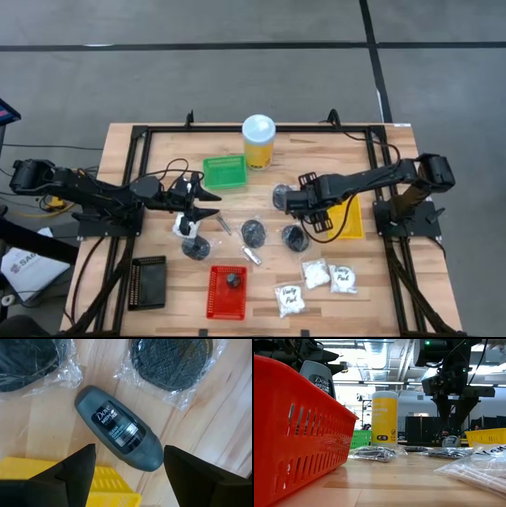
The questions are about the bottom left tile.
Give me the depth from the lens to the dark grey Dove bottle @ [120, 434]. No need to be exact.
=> 14cm
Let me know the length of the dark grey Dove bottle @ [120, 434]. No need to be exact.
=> 11cm
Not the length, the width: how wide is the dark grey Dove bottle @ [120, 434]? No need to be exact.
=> 4cm
